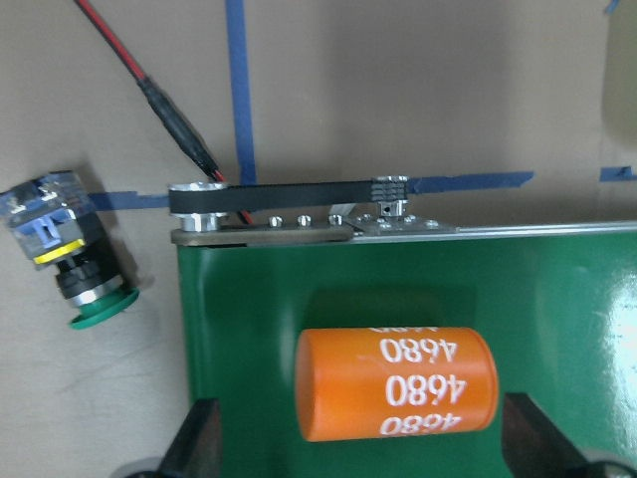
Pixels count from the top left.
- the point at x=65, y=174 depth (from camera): 236 millimeters
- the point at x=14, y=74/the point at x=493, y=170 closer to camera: The point at x=14, y=74
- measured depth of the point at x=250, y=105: 265 millimeters
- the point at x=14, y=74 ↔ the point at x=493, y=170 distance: 283 millimeters
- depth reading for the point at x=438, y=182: 295 millimeters
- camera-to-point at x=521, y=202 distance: 309 millimeters
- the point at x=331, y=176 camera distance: 282 millimeters
